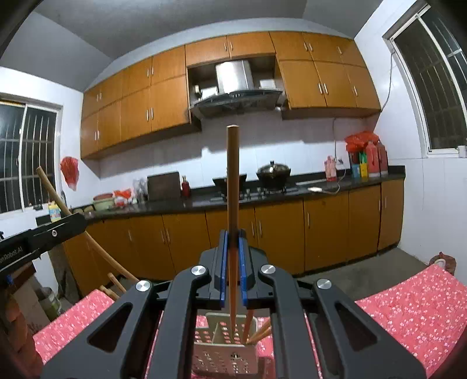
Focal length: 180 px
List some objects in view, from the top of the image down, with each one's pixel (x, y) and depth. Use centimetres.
stainless steel range hood: [237, 94], 139.4 cm
red plastic bag: [365, 136], 153.0 cm
red plastic bag: [353, 140], 161.7 cm
red plastic bag: [350, 147], 164.0 cm
red bottle: [371, 150], 137.0 cm
red bottle: [382, 153], 137.5 cm
pink bottle: [330, 164], 169.8 cm
red bottle: [185, 189], 190.3 cm
gas stove: [260, 193], 148.8 cm
red plastic bag: [126, 194], 197.3 cm

